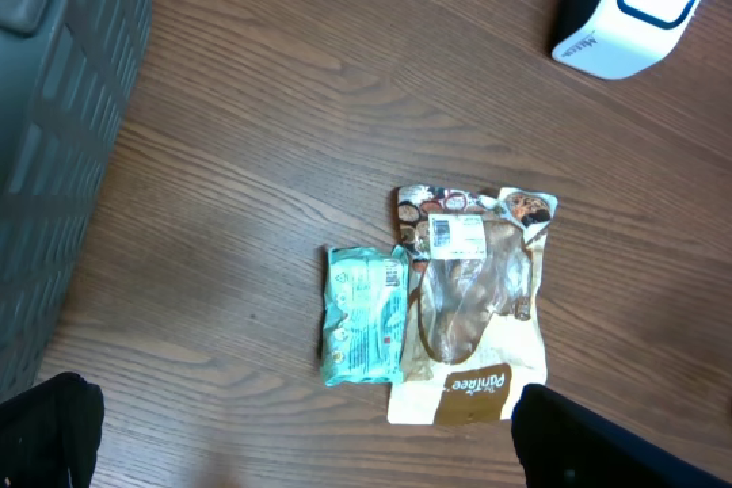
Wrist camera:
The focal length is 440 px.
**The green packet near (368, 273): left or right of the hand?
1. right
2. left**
1. right

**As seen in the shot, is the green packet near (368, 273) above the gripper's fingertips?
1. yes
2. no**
1. yes

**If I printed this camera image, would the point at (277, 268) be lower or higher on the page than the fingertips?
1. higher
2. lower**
1. higher

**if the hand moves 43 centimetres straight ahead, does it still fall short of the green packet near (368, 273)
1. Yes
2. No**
2. No

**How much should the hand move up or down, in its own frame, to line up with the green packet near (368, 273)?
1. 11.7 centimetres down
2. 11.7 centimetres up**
1. 11.7 centimetres down

